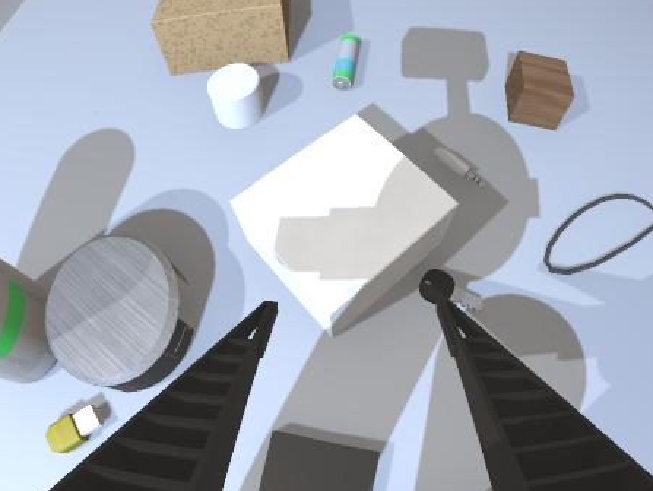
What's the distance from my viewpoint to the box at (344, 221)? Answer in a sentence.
The distance from the camera to the box at (344, 221) is 0.207 meters.

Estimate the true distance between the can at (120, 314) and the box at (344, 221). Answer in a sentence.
A straight line from the can at (120, 314) to the box at (344, 221) would be 0.123 meters long.

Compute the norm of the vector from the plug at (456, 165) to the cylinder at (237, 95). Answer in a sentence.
The segment joining the plug at (456, 165) and the cylinder at (237, 95) has a length of 0.147 meters.

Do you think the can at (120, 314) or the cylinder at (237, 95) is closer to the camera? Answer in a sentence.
The can at (120, 314) and the cylinder at (237, 95) differ in depth, and the closer of them is the can.

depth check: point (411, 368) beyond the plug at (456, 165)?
No

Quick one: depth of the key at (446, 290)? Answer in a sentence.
In this image, the depth of the key at (446, 290) is roughly 0.238 meters.

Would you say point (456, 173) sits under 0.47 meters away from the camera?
Yes

